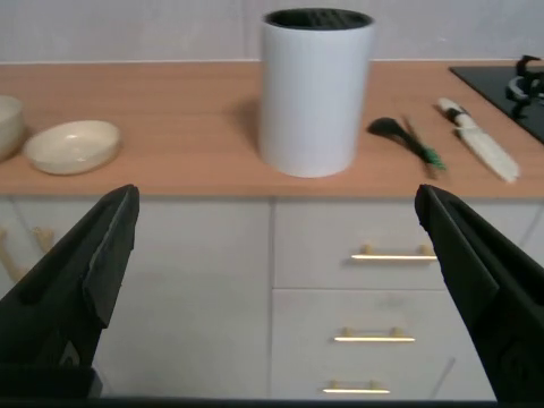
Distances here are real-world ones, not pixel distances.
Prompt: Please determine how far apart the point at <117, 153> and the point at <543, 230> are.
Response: 63.6 centimetres

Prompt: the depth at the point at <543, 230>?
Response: 55.6 centimetres

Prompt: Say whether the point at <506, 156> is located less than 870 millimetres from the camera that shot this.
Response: Yes

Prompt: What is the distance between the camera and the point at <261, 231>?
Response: 54.8 centimetres

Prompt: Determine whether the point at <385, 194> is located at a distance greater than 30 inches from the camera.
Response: No

